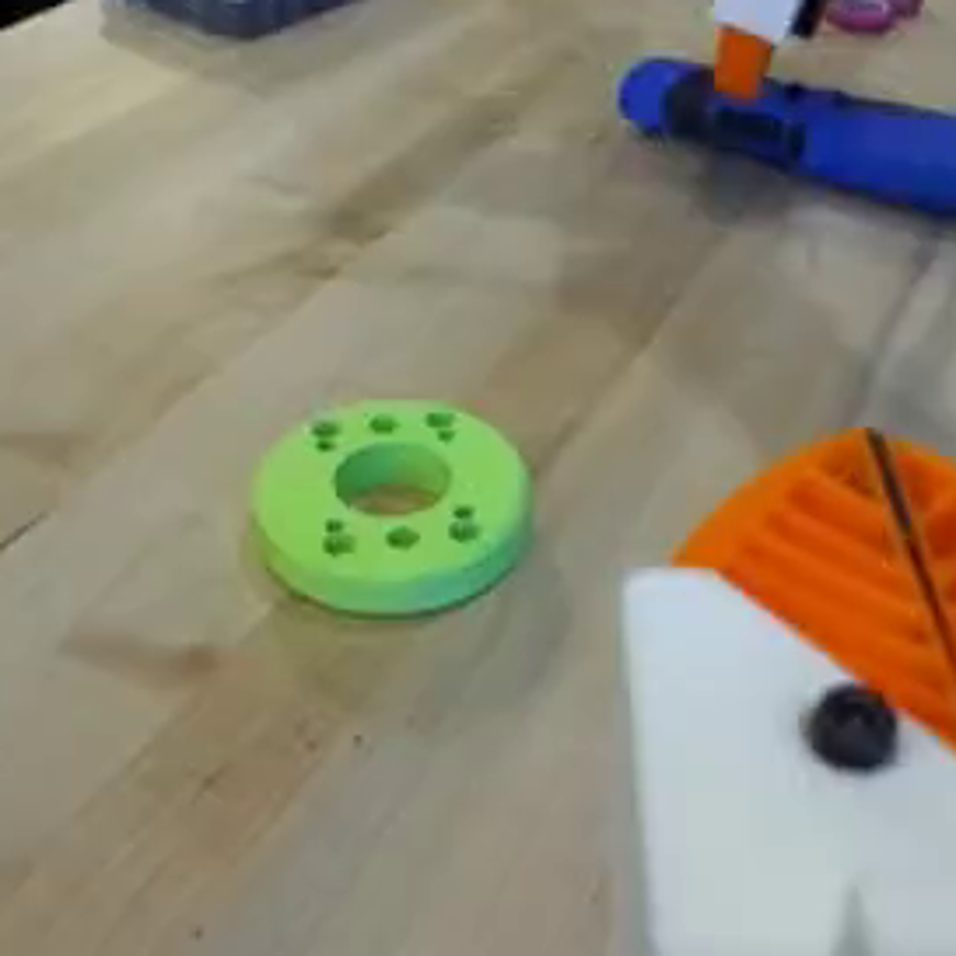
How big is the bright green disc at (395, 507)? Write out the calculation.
Real span: about 8.7 cm
Edges: (253, 507), (527, 507)
Span in the image = 527 - 253 = 274 px
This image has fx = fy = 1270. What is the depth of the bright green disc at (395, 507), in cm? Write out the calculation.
Depth = focal length * real span / span in the image = 1270 * 8.7 / 274 = 40.3 cm
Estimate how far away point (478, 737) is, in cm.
36.0
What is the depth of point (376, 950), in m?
0.307
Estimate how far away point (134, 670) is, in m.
0.373
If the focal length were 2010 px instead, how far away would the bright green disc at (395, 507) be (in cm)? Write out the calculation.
Depth = focal length * real span / span in the image = 2010 * 8.7 / 274 = 63.8 cm
